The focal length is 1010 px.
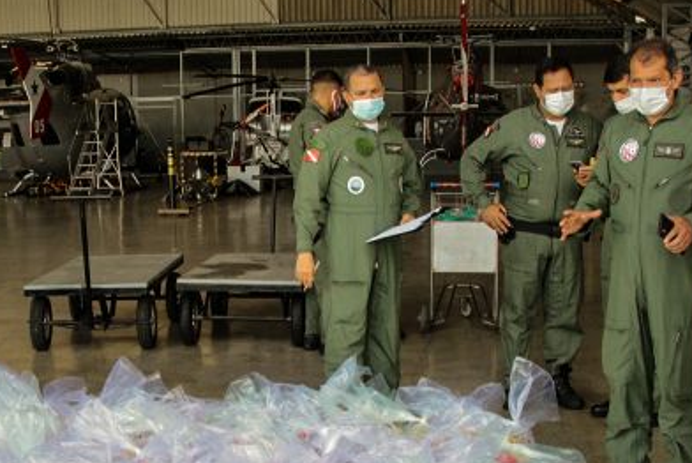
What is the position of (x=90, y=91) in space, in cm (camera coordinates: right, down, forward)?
(-511, -280, 2021)

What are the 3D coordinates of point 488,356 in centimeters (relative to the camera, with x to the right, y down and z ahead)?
(89, 79, 643)

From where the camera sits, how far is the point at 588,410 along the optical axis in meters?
5.15

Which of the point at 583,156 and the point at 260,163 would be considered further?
the point at 260,163

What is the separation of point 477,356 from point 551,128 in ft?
5.94

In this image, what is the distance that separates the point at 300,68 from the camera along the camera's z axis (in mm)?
25849

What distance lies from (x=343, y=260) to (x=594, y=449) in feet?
4.55

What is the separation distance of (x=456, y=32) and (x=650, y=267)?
20.3 metres

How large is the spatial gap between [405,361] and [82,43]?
20.0 metres

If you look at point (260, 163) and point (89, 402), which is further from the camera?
point (260, 163)

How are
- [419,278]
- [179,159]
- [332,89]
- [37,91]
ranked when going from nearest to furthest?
[332,89] → [419,278] → [37,91] → [179,159]

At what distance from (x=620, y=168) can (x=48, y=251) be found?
9.08m

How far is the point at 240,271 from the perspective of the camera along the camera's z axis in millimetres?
6901

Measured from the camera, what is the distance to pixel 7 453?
2959 millimetres

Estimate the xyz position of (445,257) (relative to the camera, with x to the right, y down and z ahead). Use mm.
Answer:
(682, 183, 7082)

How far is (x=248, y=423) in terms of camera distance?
3.09 m

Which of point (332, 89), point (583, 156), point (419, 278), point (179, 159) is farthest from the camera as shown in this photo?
point (179, 159)

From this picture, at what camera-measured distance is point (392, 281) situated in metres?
4.55

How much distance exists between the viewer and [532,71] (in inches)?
1001

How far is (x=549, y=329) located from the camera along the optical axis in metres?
5.37

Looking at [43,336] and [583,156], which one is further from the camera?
[43,336]

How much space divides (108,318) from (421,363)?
7.72 feet

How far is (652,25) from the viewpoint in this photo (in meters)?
21.2
